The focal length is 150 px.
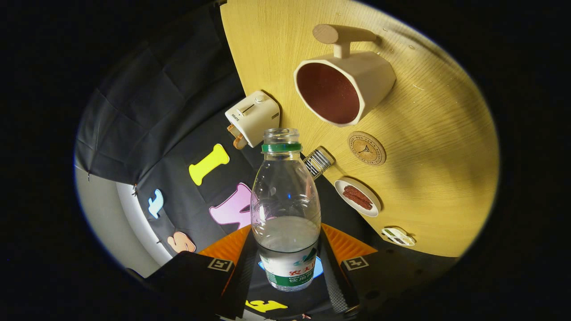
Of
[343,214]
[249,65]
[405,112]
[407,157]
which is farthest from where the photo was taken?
[343,214]

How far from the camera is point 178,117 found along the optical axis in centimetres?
70.0

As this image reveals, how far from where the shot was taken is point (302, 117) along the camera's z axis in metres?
0.40

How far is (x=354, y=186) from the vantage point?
0.38m

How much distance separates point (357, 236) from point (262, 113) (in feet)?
2.43

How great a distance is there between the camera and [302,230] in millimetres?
102

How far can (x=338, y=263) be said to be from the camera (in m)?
0.07

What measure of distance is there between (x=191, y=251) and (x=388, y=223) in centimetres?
108.5

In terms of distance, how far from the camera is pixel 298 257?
101 mm

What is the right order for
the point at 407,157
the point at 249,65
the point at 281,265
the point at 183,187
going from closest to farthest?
1. the point at 281,265
2. the point at 407,157
3. the point at 249,65
4. the point at 183,187

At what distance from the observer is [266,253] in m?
0.10

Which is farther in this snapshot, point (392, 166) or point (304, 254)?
point (392, 166)

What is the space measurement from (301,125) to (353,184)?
25.0cm

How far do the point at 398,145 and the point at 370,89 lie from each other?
0.505 ft

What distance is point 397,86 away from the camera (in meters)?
0.12

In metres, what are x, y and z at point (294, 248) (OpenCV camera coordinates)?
(0.004, 0.075, 0.100)

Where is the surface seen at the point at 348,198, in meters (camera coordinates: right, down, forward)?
(0.204, 0.130, 0.475)

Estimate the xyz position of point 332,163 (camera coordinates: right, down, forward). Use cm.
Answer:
(13.5, -0.9, 44.9)

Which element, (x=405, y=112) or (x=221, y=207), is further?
(x=221, y=207)

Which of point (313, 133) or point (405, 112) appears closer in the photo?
point (405, 112)

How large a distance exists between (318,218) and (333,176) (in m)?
0.42

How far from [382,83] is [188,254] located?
0.23 m

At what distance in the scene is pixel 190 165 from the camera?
30.11 inches
